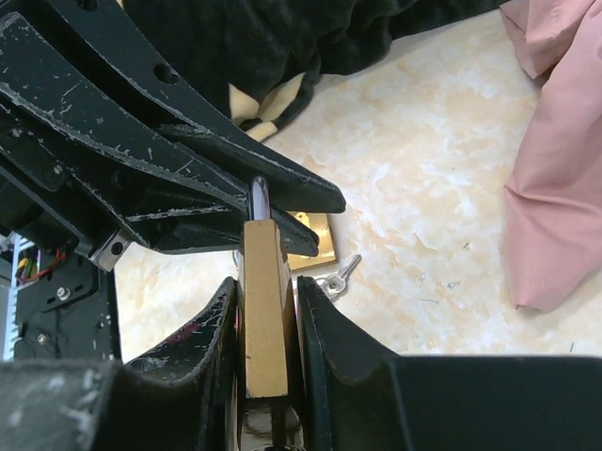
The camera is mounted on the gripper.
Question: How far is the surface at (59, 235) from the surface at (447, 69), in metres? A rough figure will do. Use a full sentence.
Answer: The surface at (447, 69) lies at a distance from the surface at (59, 235) of about 0.48 meters.

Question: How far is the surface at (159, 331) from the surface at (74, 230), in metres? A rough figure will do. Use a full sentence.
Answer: The surface at (74, 230) lies at a distance from the surface at (159, 331) of about 0.25 meters.

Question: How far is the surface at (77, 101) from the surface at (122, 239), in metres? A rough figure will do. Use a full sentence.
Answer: The surface at (122, 239) lies at a distance from the surface at (77, 101) of about 0.07 meters.

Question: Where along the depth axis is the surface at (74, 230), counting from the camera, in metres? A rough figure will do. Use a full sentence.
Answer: Measured from the camera, the surface at (74, 230) is 0.16 meters away.

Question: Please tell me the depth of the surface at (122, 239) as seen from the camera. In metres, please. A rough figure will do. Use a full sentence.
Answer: Seen from the camera, the surface at (122, 239) lies at a depth of 0.18 meters.

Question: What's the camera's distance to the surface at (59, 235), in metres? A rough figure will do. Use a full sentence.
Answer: The surface at (59, 235) sits 0.45 meters from the camera.

